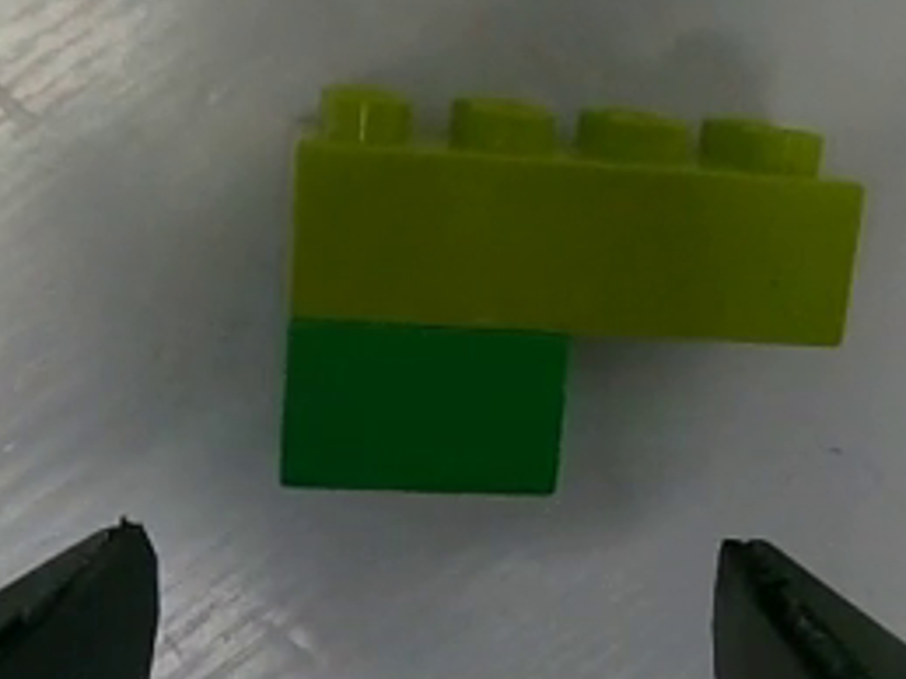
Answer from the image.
**Question:** To centre the longer yellow-green brick at <641, 232> in the next shot, should the wrist yaw right or left?
**Answer:** Right

**Question:** Held up as a printed transparency and seen from its printed side, which side of the longer yellow-green brick at <641, 232> would the dark green brick at <456, 411> be on, right or left?
**Answer:** Left

